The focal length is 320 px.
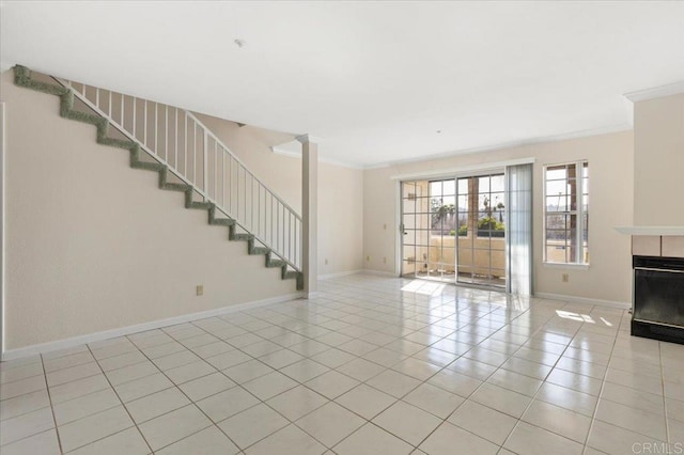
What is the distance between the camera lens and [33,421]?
199cm

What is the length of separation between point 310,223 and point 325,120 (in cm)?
167

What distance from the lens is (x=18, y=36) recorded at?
248 centimetres

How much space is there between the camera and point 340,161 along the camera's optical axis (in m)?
7.35

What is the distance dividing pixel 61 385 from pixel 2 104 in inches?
99.8

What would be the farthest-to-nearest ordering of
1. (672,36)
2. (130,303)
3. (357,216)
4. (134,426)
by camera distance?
(357,216)
(130,303)
(672,36)
(134,426)

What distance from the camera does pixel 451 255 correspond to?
6.75m

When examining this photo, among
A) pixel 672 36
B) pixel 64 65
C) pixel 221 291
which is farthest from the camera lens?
pixel 221 291

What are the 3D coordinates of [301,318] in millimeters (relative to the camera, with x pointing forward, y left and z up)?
(4148, 521, -1188)

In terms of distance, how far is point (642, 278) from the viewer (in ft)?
11.6

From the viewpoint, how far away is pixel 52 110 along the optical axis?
3.14m

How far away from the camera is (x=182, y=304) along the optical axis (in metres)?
3.99

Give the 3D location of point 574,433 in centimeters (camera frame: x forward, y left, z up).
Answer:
(187, -136, -121)

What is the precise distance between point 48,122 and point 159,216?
1.33 metres

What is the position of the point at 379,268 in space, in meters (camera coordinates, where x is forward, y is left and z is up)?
(7.68, -0.91, -0.99)

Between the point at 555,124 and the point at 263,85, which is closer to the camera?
the point at 263,85

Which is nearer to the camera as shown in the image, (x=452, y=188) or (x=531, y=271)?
(x=531, y=271)

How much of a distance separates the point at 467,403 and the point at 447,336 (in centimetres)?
130

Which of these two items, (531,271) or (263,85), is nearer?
(263,85)

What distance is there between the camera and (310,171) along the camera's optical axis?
5.23m

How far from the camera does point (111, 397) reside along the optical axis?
2262mm

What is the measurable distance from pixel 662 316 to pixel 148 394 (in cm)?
493

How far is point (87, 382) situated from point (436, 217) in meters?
6.13
